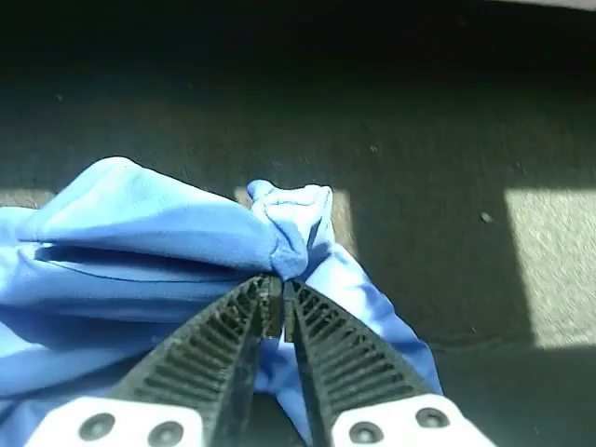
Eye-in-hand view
Prompt: Camera-to-surface at column 49, row 107 range? In inches, please. Use a full sentence.
Response: In camera coordinates, the surface at column 49, row 107 has a depth of 12.4 inches.

Prompt: In terms of distance from the camera, by what margin does the surface at column 463, row 412 exceed the surface at column 364, row 433? In inches, please. Use a full sentence.
Response: The offset in depth of the surface at column 463, row 412 relative to the surface at column 364, row 433 is 9.4 inches.

Prompt: What distance separates the surface at column 572, row 346 from the camera? In inches, please. Use a full sentence.
Response: The distance from the camera to the surface at column 572, row 346 comes out to 13.4 inches.

Prompt: So which is further, the surface at column 244, row 337 or the surface at column 318, row 63? Use a full sentence.
Response: Ranking the surface at column 244, row 337 and the surface at column 318, row 63 by depth, the farther comes out as the surface at column 318, row 63.

Prompt: depth of the surface at column 412, row 173
In inches, please. Use a full sentence.
Response: The z-distance from the camera to the surface at column 412, row 173 is 14.0 inches.

